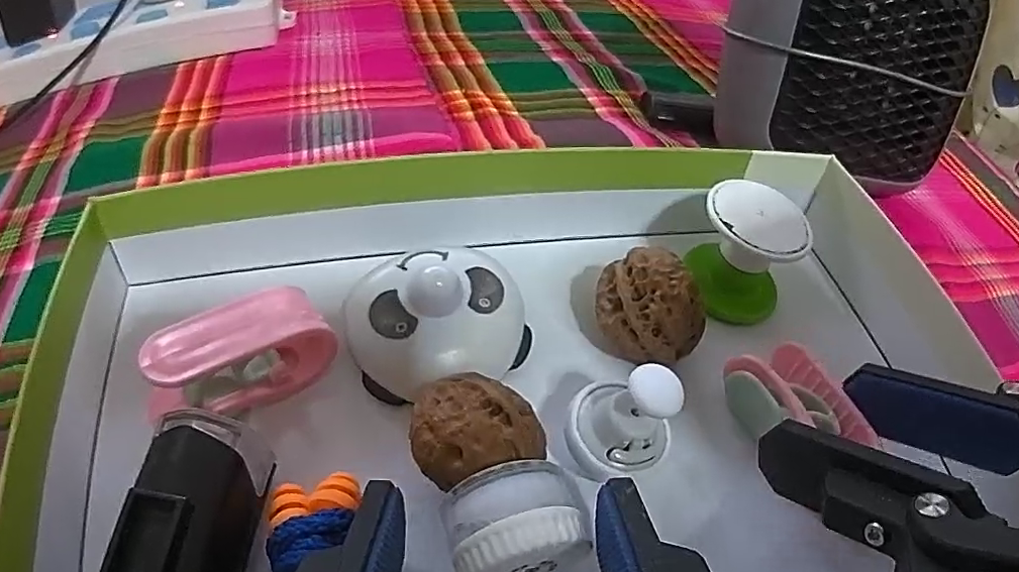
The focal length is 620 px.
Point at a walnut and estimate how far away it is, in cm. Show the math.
Position in the image: (477, 427)
Endpoints: (410, 446), (530, 406)
Size in pixels = sqrt((530 - 410)^2 + (446 - 406)^2) = 126 px
True size ≈ 2.6 cm
Distance from the camera = focal length * true size / size in pixels = 620 * 2.6 / 126 = 12.8 cm
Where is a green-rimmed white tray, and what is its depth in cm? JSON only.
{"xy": [33, 460], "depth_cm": 10.1}
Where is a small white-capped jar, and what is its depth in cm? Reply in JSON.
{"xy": [512, 529], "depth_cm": 10.8}
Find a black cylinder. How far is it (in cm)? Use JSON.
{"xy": [176, 520], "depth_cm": 10.1}
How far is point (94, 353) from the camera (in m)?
0.139
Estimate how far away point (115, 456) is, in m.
0.131
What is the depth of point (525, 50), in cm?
29.9
